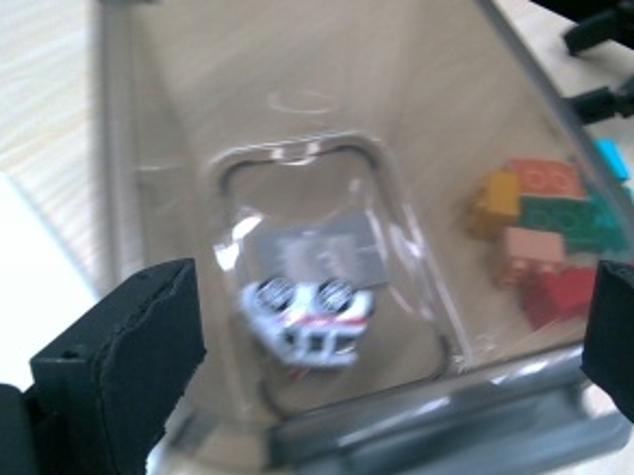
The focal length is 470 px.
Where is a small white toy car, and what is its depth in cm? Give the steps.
Location: (309, 317)
Endpoints: (247, 321), (366, 326)
Size in the image = √((366 - 247)² + (326 - 321)²) = 119 px
True size ≈ 5.6 cm
Depth = focal length × true size / size in the image = 470 × 5.6 / 119 = 22.1 cm
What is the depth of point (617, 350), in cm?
8.4
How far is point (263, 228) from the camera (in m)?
0.293
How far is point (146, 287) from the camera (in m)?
0.083
